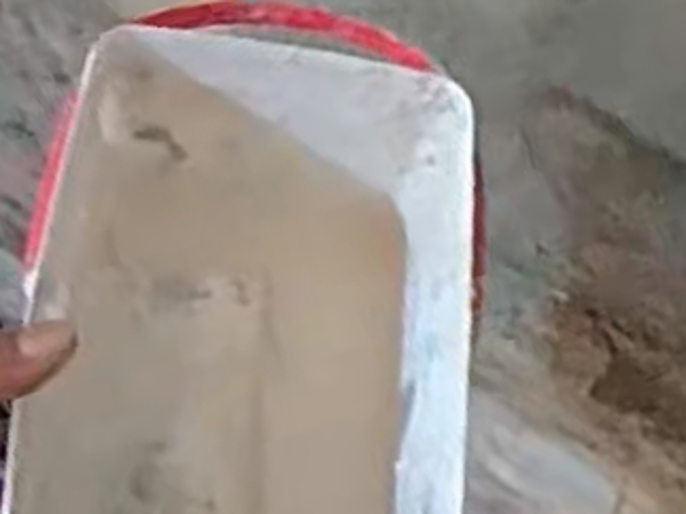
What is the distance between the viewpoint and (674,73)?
26.36 inches

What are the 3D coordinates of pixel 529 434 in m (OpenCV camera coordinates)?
(0.141, 0.134, 1.034)

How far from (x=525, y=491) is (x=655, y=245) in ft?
1.294

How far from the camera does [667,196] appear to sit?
2.495 ft

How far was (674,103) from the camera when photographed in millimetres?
690

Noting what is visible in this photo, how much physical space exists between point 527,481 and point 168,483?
1.789ft

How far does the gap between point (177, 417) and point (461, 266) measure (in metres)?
0.158

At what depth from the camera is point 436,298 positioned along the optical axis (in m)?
0.592

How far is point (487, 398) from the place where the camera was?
1026 mm

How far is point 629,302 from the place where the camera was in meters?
0.886

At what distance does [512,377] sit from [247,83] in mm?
414

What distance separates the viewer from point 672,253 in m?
0.808

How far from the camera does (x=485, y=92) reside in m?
0.789

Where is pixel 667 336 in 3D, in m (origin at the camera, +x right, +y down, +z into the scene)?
(0.212, 0.052, 0.889)

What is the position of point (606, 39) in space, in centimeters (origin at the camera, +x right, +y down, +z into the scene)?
(13.1, -10.8, 68.6)

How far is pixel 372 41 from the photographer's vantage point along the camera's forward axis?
64.0 cm
